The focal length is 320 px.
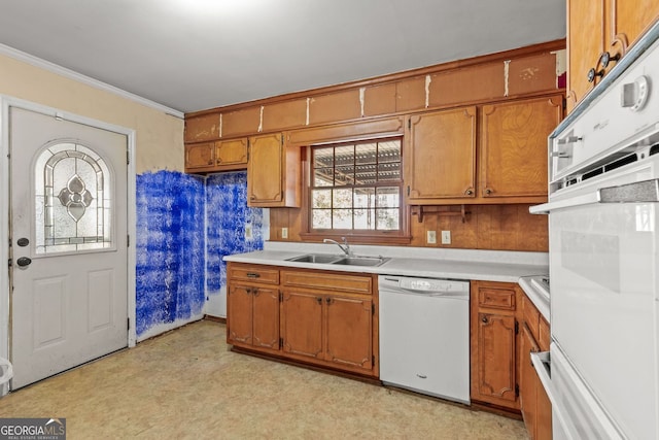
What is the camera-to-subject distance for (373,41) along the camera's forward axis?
2.27 meters

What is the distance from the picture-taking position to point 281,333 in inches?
113

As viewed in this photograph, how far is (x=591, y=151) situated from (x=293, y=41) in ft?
6.64

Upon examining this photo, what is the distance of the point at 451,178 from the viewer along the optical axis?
255 cm

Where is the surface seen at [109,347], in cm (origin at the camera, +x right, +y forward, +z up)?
(-211, 305, -123)

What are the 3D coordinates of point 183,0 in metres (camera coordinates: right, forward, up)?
(-0.83, 1.82, 1.25)

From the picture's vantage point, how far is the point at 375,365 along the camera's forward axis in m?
2.48

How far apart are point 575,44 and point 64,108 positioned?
11.6 feet

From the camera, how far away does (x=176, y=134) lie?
3.76 meters

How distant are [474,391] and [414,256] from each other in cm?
113

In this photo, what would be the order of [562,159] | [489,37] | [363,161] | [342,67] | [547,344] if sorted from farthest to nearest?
[363,161] → [342,67] → [489,37] → [547,344] → [562,159]

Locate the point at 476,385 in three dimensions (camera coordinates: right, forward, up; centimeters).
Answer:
(100, 217, -113)

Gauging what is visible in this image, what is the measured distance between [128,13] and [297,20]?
3.38ft

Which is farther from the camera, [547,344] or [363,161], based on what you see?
[363,161]

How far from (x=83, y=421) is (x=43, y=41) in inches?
103

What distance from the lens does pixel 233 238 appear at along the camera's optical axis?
3.92m

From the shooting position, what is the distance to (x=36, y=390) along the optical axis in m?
2.42

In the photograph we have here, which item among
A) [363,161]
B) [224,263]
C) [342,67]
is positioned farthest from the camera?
[224,263]

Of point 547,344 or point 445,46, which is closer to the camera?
point 547,344

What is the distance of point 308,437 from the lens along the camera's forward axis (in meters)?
1.93

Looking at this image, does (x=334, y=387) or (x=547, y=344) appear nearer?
(x=547, y=344)

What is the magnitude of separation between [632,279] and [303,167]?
3.07 meters

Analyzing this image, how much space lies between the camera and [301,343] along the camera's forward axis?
9.08ft
